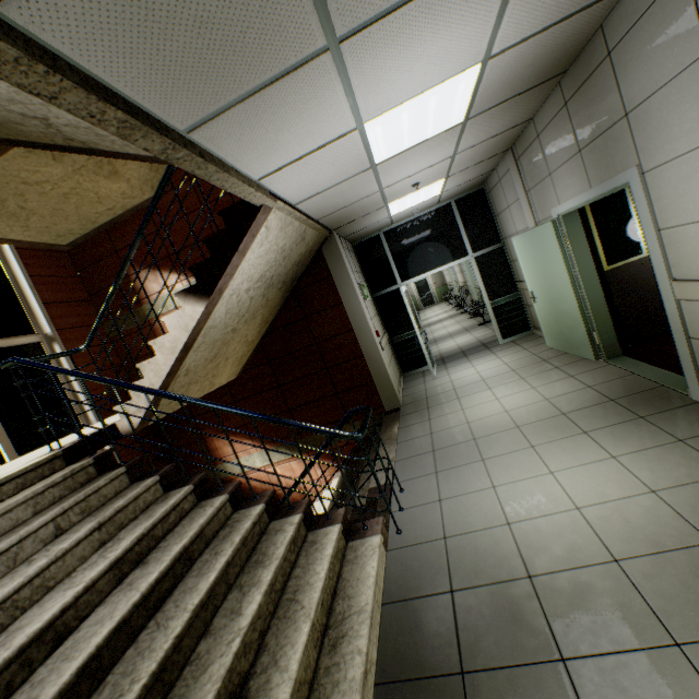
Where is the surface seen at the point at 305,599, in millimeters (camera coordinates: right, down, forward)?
(-286, 1614, 2260)

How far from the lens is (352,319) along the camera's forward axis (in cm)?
612

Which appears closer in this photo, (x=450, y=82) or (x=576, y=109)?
(x=450, y=82)

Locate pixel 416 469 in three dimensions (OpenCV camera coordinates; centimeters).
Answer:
(77, 136, 399)

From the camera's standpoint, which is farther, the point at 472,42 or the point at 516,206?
the point at 516,206

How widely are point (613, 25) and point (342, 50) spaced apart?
2.32 metres

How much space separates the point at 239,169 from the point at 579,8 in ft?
8.63

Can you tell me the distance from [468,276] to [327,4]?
12.6 meters

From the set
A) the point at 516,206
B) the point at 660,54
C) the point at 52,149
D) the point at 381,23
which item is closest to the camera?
the point at 381,23

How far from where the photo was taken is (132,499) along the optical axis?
284cm

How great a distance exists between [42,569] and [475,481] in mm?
3323

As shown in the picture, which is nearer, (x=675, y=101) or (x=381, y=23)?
(x=381, y=23)

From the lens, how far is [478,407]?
4.93m

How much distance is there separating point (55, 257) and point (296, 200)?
564cm

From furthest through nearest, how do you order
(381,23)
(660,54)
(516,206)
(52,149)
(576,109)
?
(516,206) > (576,109) > (52,149) > (660,54) > (381,23)

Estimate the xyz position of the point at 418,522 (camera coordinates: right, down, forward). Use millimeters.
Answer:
(614, 1532, 3094)

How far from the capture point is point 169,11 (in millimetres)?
1344

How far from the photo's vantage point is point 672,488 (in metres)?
2.42

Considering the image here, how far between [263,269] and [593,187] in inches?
146

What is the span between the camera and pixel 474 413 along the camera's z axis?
189 inches

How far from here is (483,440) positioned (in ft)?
13.2

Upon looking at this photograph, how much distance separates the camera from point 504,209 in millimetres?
6566

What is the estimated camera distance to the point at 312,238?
5.25 meters
